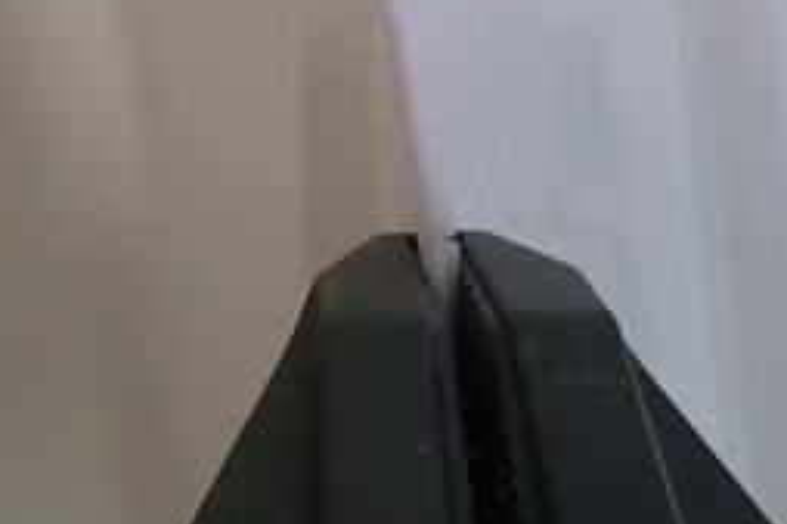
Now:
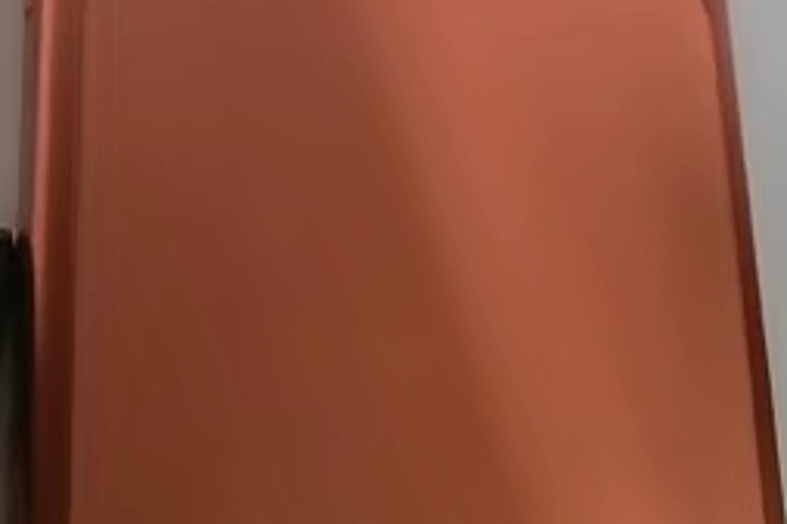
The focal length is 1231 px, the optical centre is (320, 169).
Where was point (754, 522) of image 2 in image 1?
out of view
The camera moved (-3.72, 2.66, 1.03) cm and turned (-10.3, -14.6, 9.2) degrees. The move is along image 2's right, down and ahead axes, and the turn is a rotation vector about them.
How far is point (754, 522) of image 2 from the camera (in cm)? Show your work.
Match in image 1: out of view, so can't triangulate
Estimated depth ≈ 11.3 cm
